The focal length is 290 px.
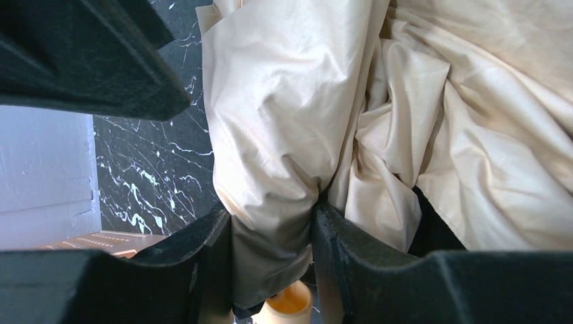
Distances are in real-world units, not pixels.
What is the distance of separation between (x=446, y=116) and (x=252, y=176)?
0.263 ft

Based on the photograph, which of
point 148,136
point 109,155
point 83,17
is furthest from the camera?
point 109,155

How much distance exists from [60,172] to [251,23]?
539mm

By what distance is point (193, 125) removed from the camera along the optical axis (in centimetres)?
25.5

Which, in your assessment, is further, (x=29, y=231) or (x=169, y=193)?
(x=29, y=231)

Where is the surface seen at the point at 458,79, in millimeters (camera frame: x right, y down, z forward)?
(68, -32, 111)

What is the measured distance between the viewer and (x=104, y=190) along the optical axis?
48.7 cm

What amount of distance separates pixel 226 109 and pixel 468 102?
0.299 ft

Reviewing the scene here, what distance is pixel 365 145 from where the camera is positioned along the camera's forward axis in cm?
12.0

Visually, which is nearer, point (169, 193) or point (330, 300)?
point (330, 300)

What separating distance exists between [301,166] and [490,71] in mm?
73

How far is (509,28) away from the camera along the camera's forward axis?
0.10 meters

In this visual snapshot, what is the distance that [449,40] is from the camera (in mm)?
110

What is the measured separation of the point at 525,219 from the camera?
3.68 inches

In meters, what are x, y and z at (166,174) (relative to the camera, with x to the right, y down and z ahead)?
(-0.120, 0.010, 0.306)

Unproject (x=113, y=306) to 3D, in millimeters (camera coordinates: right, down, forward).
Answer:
(-22, 19, 38)

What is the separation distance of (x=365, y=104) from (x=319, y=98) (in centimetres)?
3.2

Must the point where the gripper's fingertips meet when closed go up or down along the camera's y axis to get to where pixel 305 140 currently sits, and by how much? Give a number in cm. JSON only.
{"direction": "up", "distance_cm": 2.6}

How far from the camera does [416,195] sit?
4.88 inches

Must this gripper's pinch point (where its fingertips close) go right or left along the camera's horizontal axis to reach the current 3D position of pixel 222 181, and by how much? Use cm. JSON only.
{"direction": "left", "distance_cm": 2.0}

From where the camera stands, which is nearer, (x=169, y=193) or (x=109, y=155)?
(x=169, y=193)

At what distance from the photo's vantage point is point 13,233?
472 millimetres

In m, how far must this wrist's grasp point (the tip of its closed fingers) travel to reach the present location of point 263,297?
0.05

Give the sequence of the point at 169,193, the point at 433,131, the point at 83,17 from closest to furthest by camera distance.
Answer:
the point at 83,17 → the point at 433,131 → the point at 169,193

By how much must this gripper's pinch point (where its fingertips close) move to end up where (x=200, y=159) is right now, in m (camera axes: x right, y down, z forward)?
(-0.068, -0.022, 0.103)

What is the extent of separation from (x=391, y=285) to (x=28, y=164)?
59.3 cm

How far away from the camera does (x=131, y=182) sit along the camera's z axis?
0.38 meters
